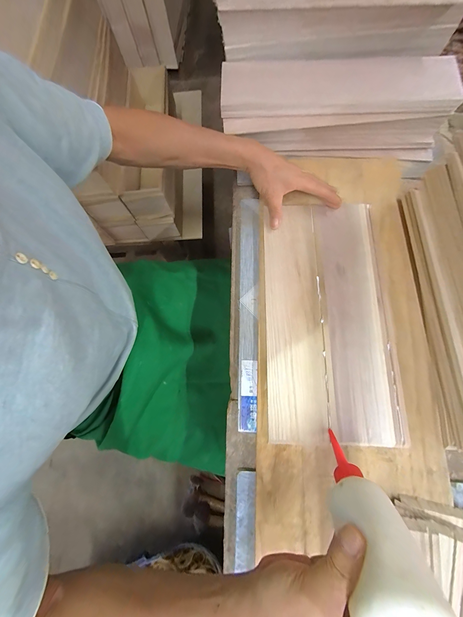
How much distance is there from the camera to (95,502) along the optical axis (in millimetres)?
894

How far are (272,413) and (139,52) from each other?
6.343ft

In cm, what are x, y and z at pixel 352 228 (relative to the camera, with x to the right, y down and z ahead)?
(20.5, -13.4, 37.4)

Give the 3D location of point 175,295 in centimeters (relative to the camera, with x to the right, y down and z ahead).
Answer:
(-11.1, -2.6, 44.1)

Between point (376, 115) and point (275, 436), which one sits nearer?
point (275, 436)

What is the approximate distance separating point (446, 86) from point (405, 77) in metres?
0.07

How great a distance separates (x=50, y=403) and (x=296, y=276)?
341 mm

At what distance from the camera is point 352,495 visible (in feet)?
0.66

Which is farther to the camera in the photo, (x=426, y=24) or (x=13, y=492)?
(x=426, y=24)

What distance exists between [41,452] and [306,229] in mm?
432

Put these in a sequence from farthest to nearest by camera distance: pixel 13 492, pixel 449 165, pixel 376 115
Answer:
pixel 376 115 > pixel 449 165 > pixel 13 492

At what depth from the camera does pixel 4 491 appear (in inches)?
6.57

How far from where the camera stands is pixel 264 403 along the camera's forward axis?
0.32 metres

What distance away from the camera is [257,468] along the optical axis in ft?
1.00

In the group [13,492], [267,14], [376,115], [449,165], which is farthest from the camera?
[376,115]

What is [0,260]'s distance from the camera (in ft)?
0.53

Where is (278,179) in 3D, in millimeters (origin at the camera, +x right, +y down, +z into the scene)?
(74, -204, 349)

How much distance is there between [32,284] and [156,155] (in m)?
0.27

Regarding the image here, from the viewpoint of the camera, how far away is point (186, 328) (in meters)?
0.44

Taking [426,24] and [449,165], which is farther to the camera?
[426,24]

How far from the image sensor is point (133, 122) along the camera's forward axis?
31.4cm

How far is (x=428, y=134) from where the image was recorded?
15.99 inches

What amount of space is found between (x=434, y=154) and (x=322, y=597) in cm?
65.7
